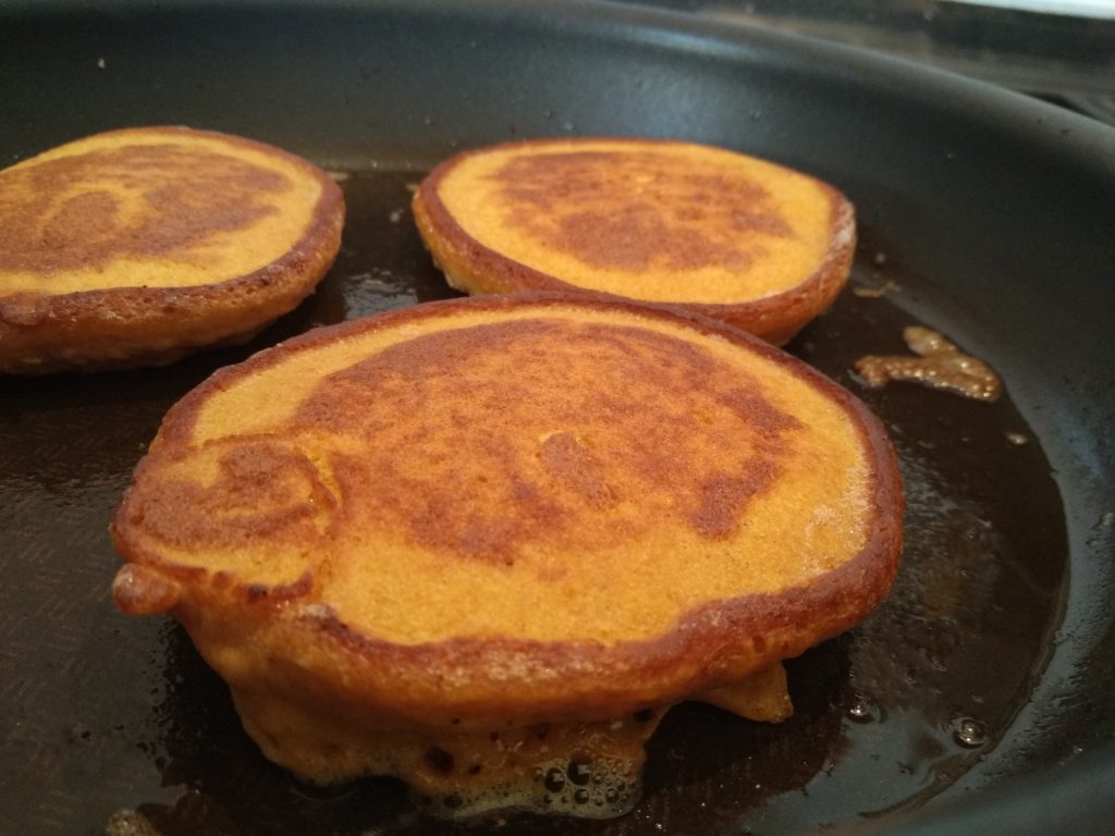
(1) Which one is less deep in the scene, the pancake at column 507, row 539 or the browned batter crumb at column 932, row 367?
[A] the pancake [B] the browned batter crumb
Solution: A
(2) Pixel column 640, row 255 — depth?
[A] 0.25 m [B] 0.12 m
Solution: A
(3) Pixel column 967, row 152 or pixel column 218, row 401, farther from camera?
[A] pixel column 967, row 152 [B] pixel column 218, row 401
Solution: A
